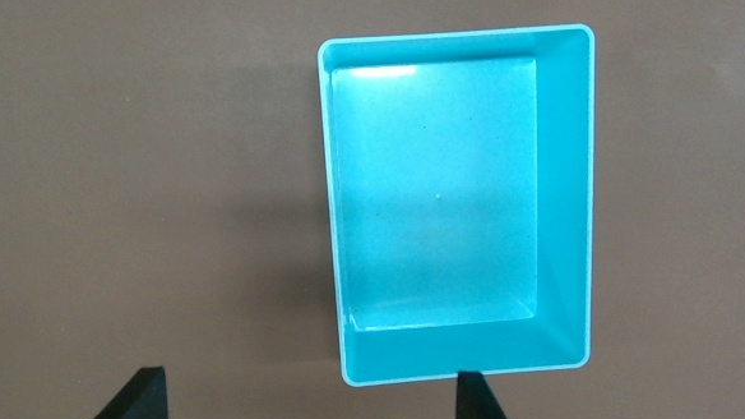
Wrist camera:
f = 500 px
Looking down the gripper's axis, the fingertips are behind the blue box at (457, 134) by thirty-eight centimetres.
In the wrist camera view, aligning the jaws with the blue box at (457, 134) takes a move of thirteen centimetres to the right and nine centimetres up.
